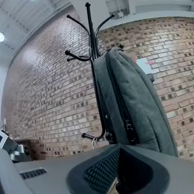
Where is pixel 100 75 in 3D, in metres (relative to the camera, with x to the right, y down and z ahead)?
(0.006, -0.047, 0.185)

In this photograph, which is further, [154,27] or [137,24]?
[137,24]

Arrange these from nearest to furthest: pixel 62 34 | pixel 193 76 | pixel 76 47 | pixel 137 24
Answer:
pixel 193 76, pixel 137 24, pixel 76 47, pixel 62 34

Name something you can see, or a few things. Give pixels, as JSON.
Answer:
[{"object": "coat rack", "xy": [90, 34]}]

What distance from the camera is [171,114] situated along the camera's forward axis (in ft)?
1.90

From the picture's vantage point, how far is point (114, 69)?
0.525 feet

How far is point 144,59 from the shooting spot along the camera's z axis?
2.652 feet

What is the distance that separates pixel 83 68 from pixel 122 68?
1.05m

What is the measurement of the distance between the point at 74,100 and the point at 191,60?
4.999 ft

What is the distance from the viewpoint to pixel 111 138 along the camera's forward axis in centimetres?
15.6

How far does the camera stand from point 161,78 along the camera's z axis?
0.69 metres

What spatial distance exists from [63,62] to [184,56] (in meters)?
1.71

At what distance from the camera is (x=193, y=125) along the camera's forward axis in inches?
17.57

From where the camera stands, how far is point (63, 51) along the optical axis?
1462 mm

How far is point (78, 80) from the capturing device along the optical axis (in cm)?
113.0

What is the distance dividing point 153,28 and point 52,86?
1717 mm

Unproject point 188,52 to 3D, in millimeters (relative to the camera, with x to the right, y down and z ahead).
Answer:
(1060, -600, 587)

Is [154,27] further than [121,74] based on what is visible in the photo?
Yes
